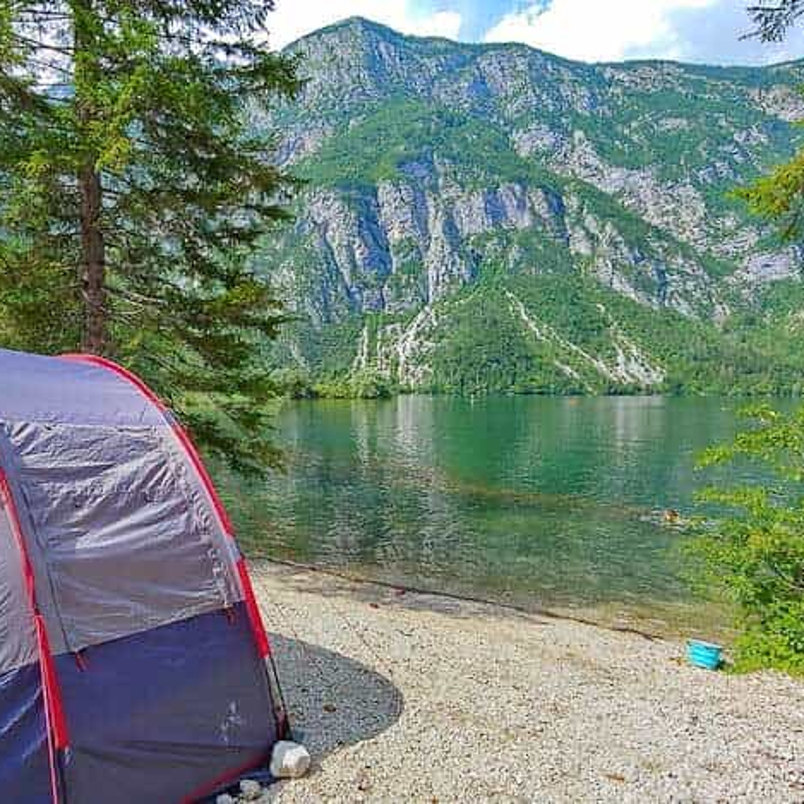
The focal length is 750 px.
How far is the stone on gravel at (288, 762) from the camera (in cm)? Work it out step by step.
Edges: (270, 759), (312, 759)
Actual size ≈ 28.5 cm
Size in pixels = 312 - 270 = 42 px
Depth = focal length * actual size / size in pixels = 750 * 28.5 / 42 = 508.9 cm
